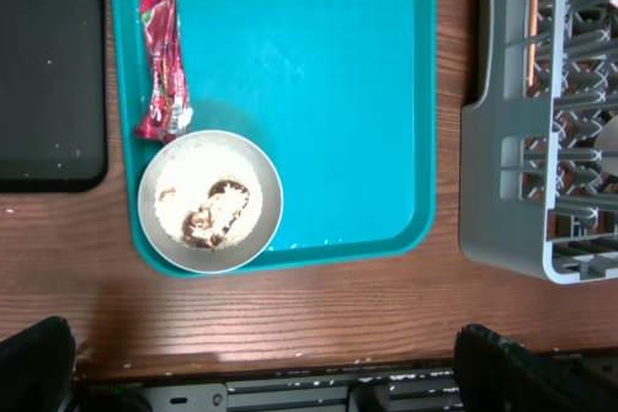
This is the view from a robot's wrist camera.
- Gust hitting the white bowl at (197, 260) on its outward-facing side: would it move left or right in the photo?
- right
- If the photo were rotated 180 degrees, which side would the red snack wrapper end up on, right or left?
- right
